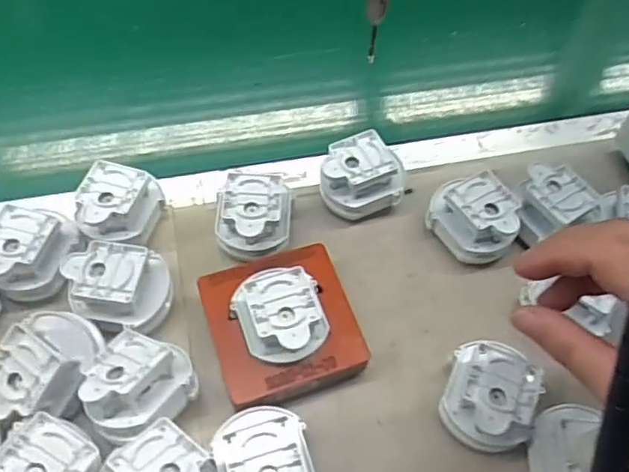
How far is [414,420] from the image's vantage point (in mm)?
419

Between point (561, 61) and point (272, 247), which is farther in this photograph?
point (561, 61)

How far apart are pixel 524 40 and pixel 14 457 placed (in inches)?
22.65

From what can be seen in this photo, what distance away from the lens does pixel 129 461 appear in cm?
35.0

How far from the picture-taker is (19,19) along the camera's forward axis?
0.74 m

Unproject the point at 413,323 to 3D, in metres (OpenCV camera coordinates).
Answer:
(0.074, 0.065, 0.450)

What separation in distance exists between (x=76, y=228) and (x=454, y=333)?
0.969 ft

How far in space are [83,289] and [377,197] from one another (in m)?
0.23

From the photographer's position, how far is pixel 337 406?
418 millimetres

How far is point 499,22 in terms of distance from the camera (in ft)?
2.12

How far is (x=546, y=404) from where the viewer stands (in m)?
0.40

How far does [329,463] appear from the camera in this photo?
39.9 centimetres

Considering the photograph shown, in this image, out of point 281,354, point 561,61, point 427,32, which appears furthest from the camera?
point 427,32

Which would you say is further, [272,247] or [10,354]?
[272,247]

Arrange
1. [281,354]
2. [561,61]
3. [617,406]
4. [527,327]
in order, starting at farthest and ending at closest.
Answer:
[561,61] → [281,354] → [527,327] → [617,406]

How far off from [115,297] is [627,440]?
31.4 cm

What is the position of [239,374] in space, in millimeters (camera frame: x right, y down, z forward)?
(-50, 94, 403)

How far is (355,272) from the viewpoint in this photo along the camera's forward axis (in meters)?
0.47

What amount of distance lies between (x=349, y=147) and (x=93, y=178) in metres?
0.20

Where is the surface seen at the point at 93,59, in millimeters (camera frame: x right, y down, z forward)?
(-285, -228, 772)

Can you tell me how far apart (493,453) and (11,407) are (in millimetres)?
313

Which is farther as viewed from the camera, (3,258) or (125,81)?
(125,81)

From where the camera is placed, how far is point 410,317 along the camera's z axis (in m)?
0.45
